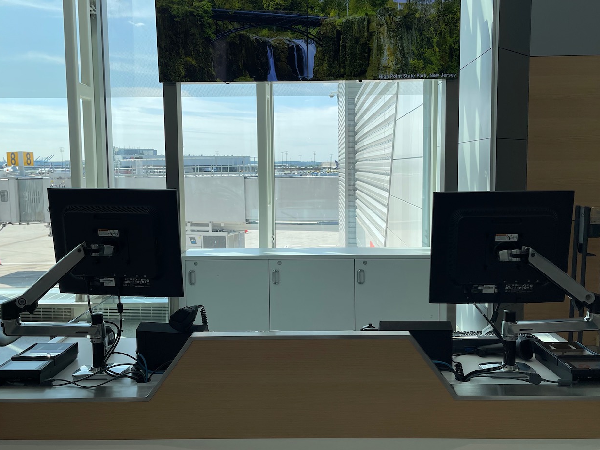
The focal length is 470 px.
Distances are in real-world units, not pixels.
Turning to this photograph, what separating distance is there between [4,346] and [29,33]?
9.66 ft

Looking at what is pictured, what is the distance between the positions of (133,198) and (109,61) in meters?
3.52

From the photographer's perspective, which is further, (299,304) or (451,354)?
(299,304)

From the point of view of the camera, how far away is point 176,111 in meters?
3.57

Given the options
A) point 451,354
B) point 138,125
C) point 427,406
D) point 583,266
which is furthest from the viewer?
point 138,125

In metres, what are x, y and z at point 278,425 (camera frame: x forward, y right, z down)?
(1.44, -0.07, 0.61)

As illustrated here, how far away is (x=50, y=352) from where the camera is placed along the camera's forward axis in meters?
1.76

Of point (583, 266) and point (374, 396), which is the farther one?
point (583, 266)

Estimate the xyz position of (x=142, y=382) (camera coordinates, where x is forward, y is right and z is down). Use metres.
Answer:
(1.63, -0.54, 0.54)

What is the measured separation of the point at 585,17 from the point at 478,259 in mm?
2680

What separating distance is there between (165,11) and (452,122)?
2.28m

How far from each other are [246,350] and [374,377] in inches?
15.4

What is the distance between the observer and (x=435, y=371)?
55.2 inches

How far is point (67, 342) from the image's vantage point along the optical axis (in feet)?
6.60

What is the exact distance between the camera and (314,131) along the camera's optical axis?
4570 millimetres

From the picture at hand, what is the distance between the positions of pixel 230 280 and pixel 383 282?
1236mm

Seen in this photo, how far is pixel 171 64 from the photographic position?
3458 mm

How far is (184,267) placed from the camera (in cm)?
387

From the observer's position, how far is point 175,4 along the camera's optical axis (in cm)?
337

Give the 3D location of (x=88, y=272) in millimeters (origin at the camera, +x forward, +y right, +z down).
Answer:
(1733, -782, 175)

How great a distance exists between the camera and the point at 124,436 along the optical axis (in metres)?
1.45

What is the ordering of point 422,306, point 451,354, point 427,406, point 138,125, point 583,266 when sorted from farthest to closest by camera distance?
point 138,125 → point 422,306 → point 583,266 → point 451,354 → point 427,406
